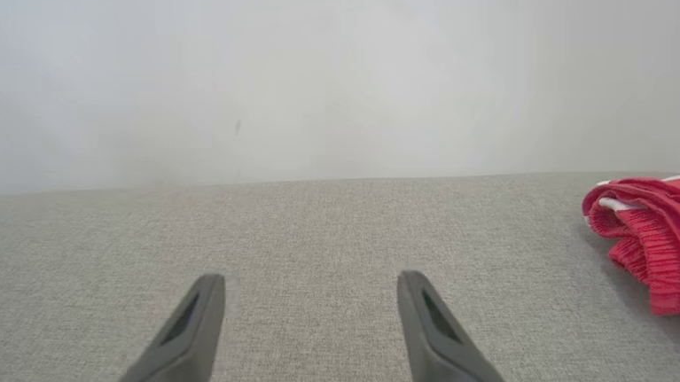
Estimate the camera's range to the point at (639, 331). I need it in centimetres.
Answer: 20.3
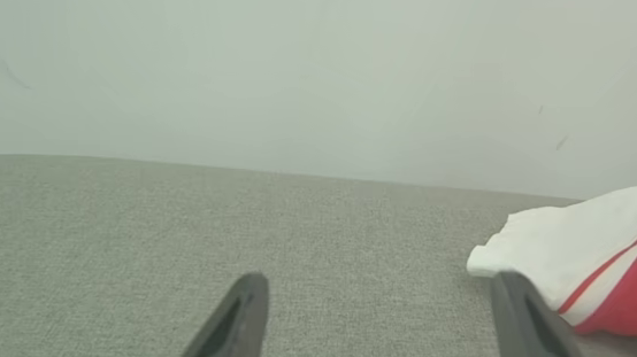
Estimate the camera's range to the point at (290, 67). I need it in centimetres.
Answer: 60.0
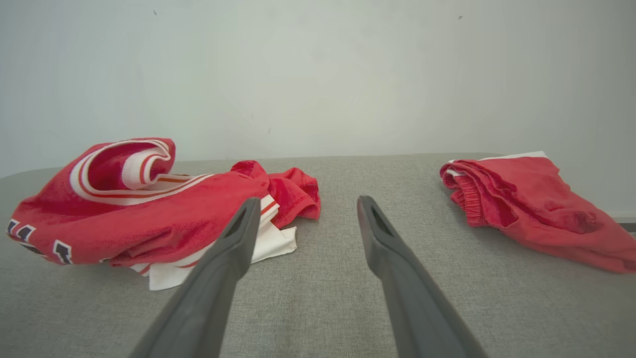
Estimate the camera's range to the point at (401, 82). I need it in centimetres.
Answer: 48.7
